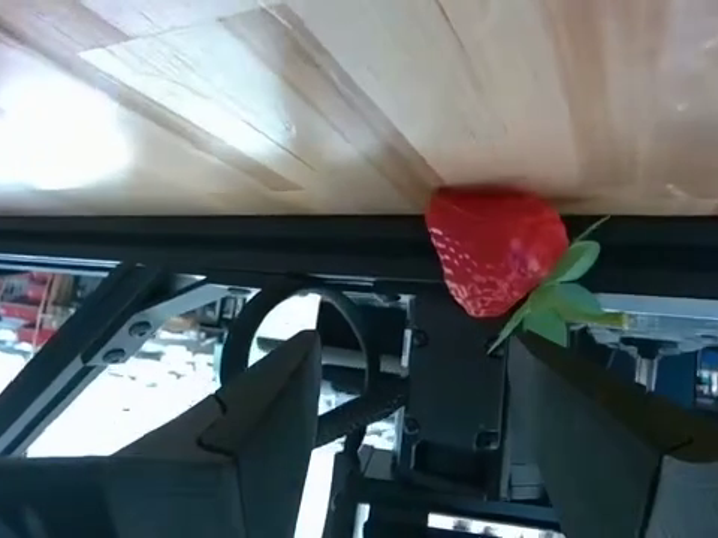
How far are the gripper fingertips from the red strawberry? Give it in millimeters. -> 33
